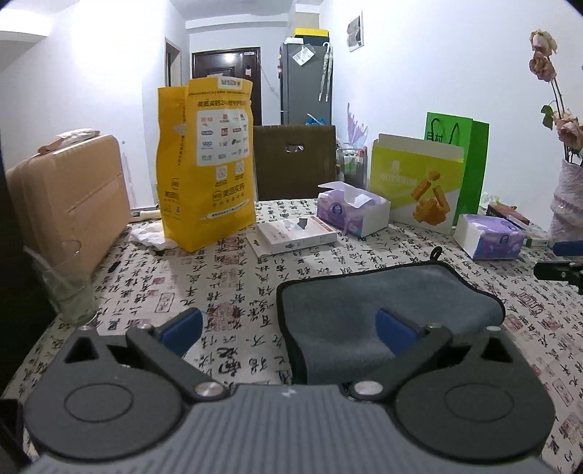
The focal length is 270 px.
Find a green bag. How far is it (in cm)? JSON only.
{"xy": [468, 133], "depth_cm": 49.3}
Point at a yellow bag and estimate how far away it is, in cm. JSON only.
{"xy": [205, 119], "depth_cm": 39.2}
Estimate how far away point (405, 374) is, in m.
0.063
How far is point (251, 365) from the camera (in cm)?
27.2
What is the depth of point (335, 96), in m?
2.677
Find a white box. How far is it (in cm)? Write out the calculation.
Position in the image: (296, 232)
Opposite edges: (249, 242), (329, 226)
Size in the image = √((329 - 249)² + (242 - 226)²) = 82 px
Real size ≈ 15.6 cm
Distance = focal length · real size / size in the image = 270 · 15.6 / 82 = 51.4 cm
